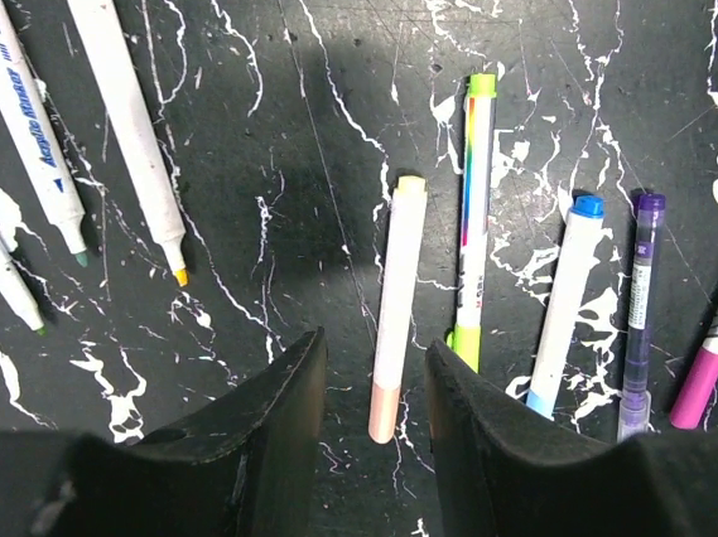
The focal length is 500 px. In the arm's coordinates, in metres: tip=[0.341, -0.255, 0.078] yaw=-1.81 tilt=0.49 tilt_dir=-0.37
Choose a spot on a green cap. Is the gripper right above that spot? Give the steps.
Green cap: pixel (482, 83)
Spot straight below the gripper: (366, 268)
Offset right in the image ≈ 0.041 m
Offset up in the image ≈ 0.072 m
Image right, in the arm's axes = (cos(yaw), sin(yaw)) = (cos(-1.81), sin(-1.81)) = (-0.237, -0.972)
Image up, in the arm's axes = (-sin(yaw), cos(yaw)) = (0.972, -0.237)
Move = offset right · image right + offset up · image up = 0.041 · (-0.237, -0.972) + 0.072 · (0.972, -0.237) = (0.060, -0.057) m
Target = tip + move = (0.341, -0.255) + (0.060, -0.057) = (0.401, -0.312) m
Distance to move = √(0.060² + (-0.057)²) = 0.083 m
Lined up (within 0.02 m)? 0.083 ≥ 0.02, so no
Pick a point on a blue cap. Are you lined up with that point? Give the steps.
Blue cap: pixel (588, 206)
Spot straight below the gripper: (366, 268)
Offset right in the image ≈ 0.086 m
Offset up in the image ≈ 0.028 m
Image right, in the arm's axes = (cos(yaw), sin(yaw)) = (cos(-1.81), sin(-1.81)) = (-0.237, -0.972)
Image up, in the arm's axes = (-sin(yaw), cos(yaw)) = (0.972, -0.237)
Move = offset right · image right + offset up · image up = 0.086 · (-0.237, -0.972) + 0.028 · (0.972, -0.237) = (0.007, -0.090) m
Target = tip + move = (0.341, -0.255) + (0.007, -0.090) = (0.348, -0.345) m
Distance to move = √(0.007² + (-0.090)²) = 0.090 m
Lined up (within 0.02 m)? 0.090 ≥ 0.02, so no
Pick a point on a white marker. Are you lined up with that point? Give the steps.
White marker: pixel (92, 10)
Spot straight below the gripper: (366, 268)
Offset right in the image ≈ -0.089 m
Offset up in the image ≈ 0.095 m
Image right, in the arm's axes = (cos(yaw), sin(yaw)) = (cos(-1.81), sin(-1.81)) = (-0.237, -0.972)
Image up, in the arm's axes = (-sin(yaw), cos(yaw)) = (0.972, -0.237)
Move = offset right · image right + offset up · image up = -0.089 · (-0.237, -0.972) + 0.095 · (0.972, -0.237) = (0.113, 0.064) m
Target = tip + move = (0.341, -0.255) + (0.113, 0.064) = (0.454, -0.191) m
Distance to move = √(0.113² + 0.064²) = 0.130 m
Lined up (within 0.02 m)? 0.130 ≥ 0.02, so no
